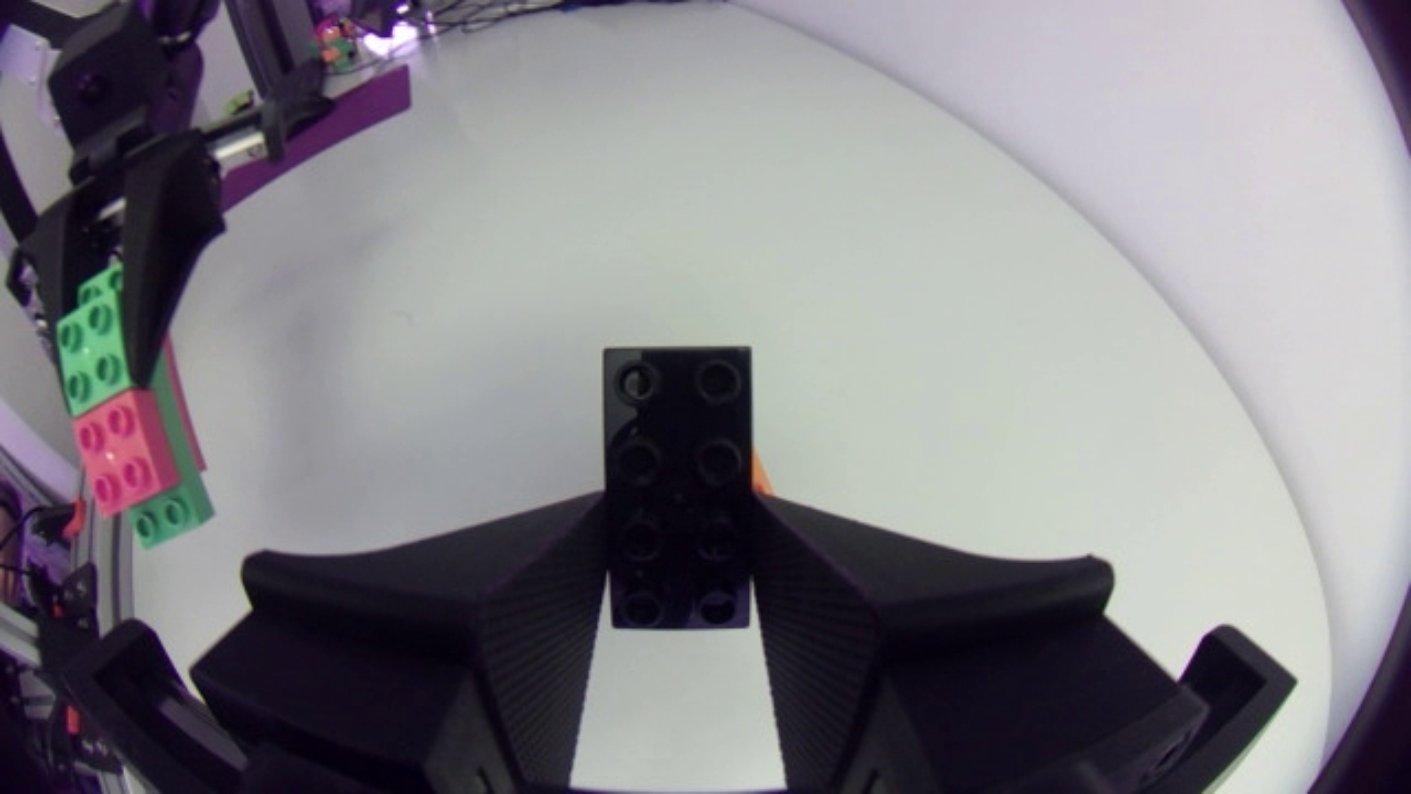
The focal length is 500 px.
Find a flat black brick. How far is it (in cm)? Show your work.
Pixel: (677, 479)
Opposite edges: (605, 489), (752, 487)
Span in the image = sqrt((752 - 605)^2 + (489 - 487)^2) = 147 px
True span ≈ 3.1 cm
Depth = focal length * true span / span in the image = 500 * 3.1 / 147 = 10.5 cm
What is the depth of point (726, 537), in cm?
10.0
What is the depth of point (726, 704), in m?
0.169
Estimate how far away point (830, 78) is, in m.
0.486
